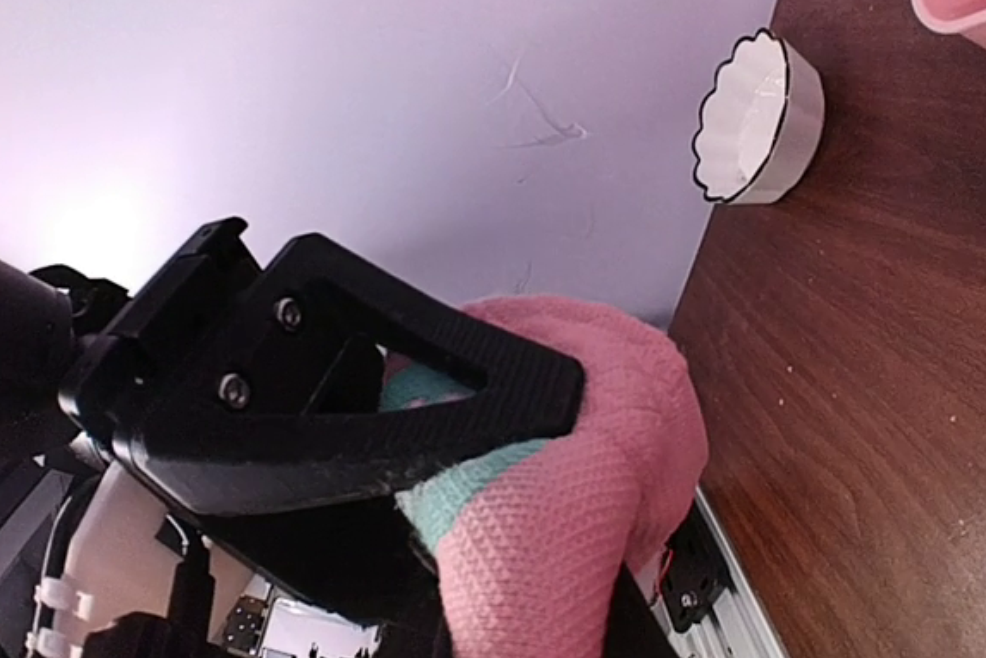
- hand-frame displacement to the small white scalloped bowl at pixel (761, 117): Right 7.9 inches, up 0.1 inches, forward 15.5 inches
